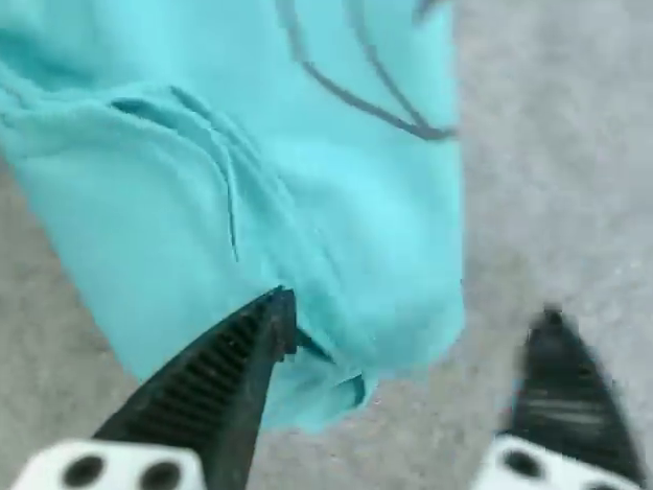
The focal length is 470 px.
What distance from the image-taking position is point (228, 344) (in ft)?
0.350

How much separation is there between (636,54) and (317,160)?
0.111m

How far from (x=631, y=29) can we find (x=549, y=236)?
0.074m

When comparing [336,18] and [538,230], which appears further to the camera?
[538,230]

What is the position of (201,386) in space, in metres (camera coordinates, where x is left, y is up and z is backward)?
(0.025, -0.028, -0.094)

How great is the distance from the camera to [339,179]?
0.156 m

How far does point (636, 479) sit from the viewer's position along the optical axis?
0.074 metres

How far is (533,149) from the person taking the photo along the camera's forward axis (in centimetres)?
16.7

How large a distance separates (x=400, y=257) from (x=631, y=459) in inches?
3.85

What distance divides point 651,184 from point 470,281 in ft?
0.244

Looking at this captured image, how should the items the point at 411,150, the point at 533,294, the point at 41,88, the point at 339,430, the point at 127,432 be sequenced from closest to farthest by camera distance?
the point at 127,432
the point at 41,88
the point at 411,150
the point at 533,294
the point at 339,430

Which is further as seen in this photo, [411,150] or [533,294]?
[533,294]

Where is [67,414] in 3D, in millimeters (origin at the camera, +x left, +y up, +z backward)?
(107, -70, -196)

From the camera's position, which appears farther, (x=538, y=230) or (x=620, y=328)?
(x=620, y=328)

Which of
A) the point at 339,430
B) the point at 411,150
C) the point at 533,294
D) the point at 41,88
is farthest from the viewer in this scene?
the point at 339,430

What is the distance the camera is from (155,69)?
0.139 meters

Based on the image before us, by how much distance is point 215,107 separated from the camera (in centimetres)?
14.8

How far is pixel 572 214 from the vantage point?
179 mm

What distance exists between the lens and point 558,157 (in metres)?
0.169

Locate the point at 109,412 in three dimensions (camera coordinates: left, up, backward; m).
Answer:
(0.090, -0.069, -0.198)

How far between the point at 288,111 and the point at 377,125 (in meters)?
0.030

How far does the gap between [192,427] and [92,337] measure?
0.118m

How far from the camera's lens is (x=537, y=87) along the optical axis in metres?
0.158
